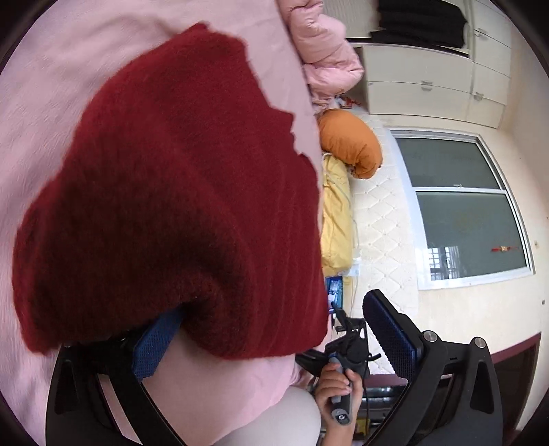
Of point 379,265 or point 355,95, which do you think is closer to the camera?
point 379,265

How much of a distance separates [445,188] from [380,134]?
631mm

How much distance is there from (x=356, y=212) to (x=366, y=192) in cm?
15.5

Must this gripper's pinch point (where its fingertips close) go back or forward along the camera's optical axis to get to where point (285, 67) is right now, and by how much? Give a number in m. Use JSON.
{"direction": "forward", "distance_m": 0.270}

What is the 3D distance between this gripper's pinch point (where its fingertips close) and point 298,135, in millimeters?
438

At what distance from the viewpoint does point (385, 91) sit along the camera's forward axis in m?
1.291

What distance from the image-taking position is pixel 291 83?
0.442 m

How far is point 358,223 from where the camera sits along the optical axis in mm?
1085

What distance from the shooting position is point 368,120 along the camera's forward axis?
1.442m

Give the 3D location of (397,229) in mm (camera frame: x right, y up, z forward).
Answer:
(671, 5, 1006)

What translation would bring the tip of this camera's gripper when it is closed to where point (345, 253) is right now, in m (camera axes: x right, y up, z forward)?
(0.256, -0.047, 0.584)

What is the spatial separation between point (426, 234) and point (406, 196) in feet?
0.861

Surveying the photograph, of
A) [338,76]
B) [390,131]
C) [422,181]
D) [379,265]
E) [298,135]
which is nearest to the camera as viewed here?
[298,135]

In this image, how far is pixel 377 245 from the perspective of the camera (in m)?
1.002

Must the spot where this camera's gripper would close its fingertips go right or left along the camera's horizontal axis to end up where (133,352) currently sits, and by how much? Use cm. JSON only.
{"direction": "left", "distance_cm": 5.0}

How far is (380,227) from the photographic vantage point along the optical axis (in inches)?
40.87

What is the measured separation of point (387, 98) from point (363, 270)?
1.473 metres

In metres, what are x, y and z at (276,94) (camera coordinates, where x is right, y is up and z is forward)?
(0.006, 0.251, 0.334)

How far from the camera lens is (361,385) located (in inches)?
9.62

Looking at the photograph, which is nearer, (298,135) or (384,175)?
(298,135)

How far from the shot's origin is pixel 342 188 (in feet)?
2.719

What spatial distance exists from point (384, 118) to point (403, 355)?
75.15 inches

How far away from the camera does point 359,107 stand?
5.070 feet

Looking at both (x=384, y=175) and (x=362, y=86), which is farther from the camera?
(x=362, y=86)

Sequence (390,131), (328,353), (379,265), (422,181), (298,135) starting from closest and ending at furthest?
(328,353), (298,135), (379,265), (422,181), (390,131)

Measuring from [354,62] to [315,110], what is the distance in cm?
30.4

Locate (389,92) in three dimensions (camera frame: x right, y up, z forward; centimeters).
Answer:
(97.6, 115.6, 128.6)
